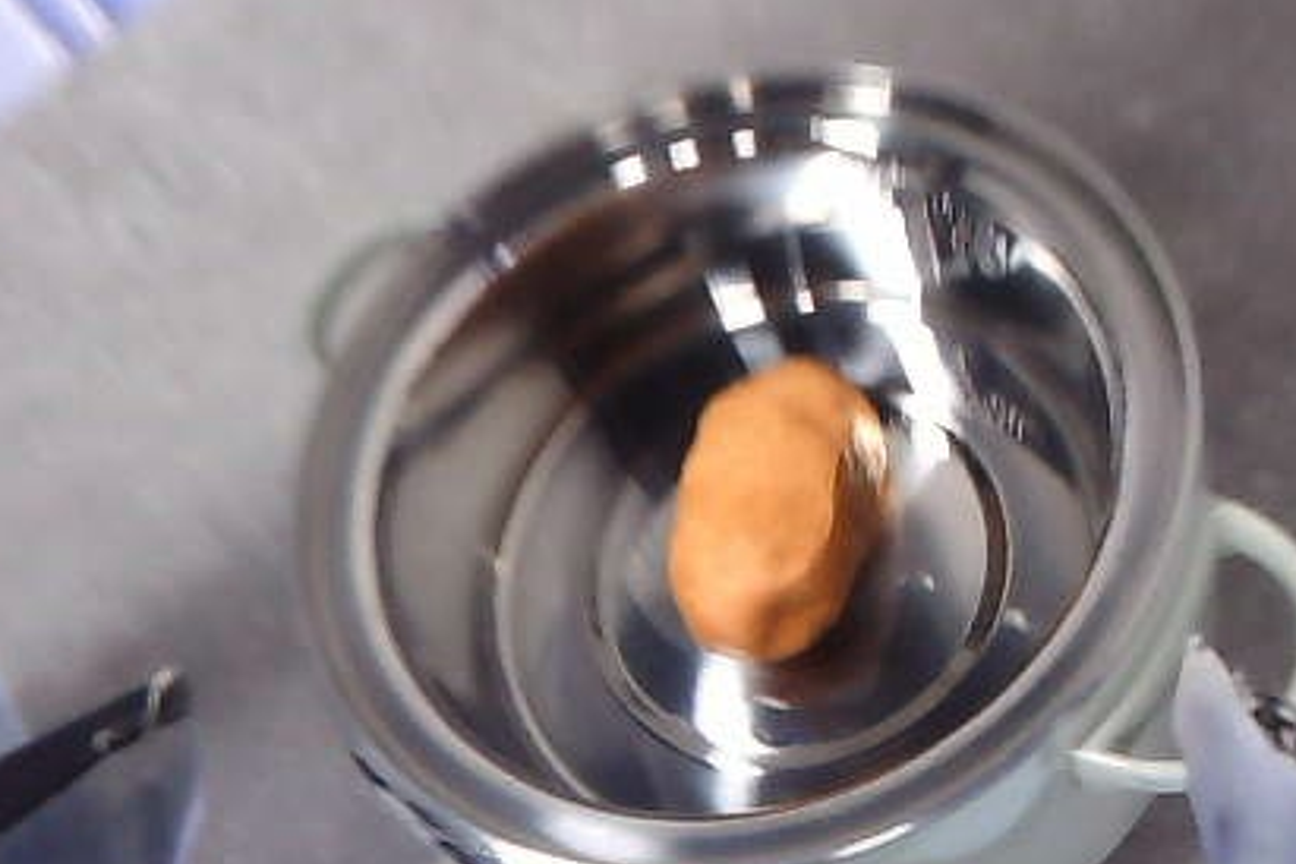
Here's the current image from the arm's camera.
Question: How far should the jaws open to grab the potato?
a: 10.8 cm
b: 6.5 cm
Answer: b

Question: What's the range from the camera to the potato?
a: 24.8 cm
b: 38.4 cm
Answer: b

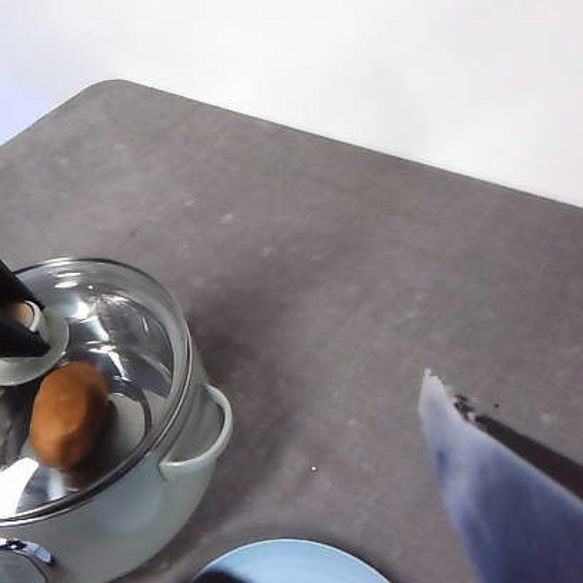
Question: How far should the jaws open to grab the orange-brown potato?
a: 9.8 cm
b: 6.5 cm
Answer: b

Question: What's the range from the camera to the steamer?
a: 45.5 cm
b: 20.9 cm
Answer: a

